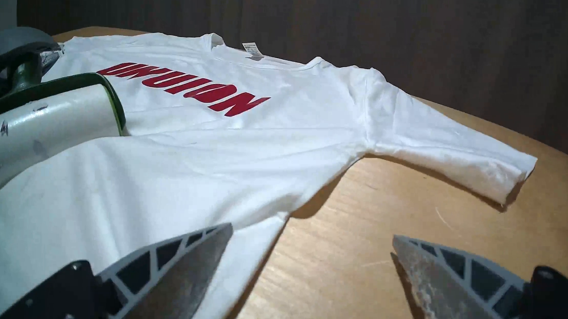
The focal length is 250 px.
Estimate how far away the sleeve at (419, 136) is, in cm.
23.4
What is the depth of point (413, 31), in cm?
82.4
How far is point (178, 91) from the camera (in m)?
0.245
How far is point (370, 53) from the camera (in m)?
0.925
